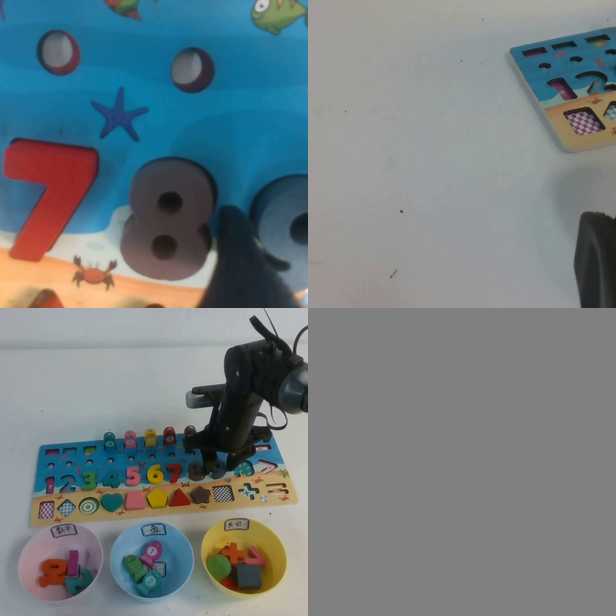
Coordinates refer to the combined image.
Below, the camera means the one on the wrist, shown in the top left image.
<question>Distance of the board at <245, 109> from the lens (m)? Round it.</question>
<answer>Approximately 0.11 meters</answer>
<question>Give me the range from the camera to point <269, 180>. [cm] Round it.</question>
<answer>Approximately 12 centimeters</answer>
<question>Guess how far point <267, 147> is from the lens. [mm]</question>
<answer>Approximately 115 millimeters</answer>
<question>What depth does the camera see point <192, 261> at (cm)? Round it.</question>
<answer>Approximately 12 centimeters</answer>
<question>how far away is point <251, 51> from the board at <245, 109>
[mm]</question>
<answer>Approximately 16 millimeters</answer>
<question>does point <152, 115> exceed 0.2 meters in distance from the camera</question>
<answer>No</answer>
